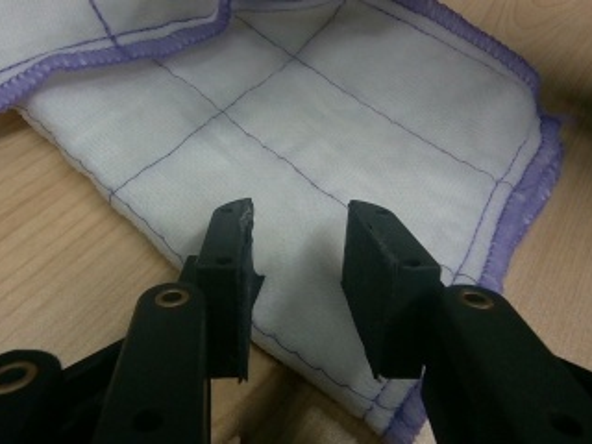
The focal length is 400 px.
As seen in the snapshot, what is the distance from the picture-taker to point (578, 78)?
0.640 ft

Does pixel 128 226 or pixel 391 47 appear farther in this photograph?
pixel 391 47

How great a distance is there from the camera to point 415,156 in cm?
14.1

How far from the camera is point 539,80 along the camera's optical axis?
0.189m

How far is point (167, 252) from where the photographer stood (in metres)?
0.109

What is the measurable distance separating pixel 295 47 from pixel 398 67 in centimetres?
4.1

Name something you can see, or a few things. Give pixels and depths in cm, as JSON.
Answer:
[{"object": "cloth", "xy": [352, 139], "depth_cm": 14.2}]

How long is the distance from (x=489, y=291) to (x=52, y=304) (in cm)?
9.9

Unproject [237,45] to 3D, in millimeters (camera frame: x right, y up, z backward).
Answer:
(-22, 67, -150)

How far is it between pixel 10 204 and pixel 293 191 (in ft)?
0.270

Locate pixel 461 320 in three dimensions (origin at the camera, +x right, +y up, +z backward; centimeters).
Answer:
(2.6, -1.6, -6.5)

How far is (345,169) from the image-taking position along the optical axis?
12.7cm

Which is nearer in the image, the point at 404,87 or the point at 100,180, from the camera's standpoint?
the point at 100,180

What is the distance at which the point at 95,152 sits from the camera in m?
0.117

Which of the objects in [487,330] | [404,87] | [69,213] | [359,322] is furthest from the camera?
[404,87]

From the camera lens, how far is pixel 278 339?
102 mm

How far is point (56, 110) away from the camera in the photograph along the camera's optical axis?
0.387 ft

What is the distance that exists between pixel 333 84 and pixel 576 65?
0.129m
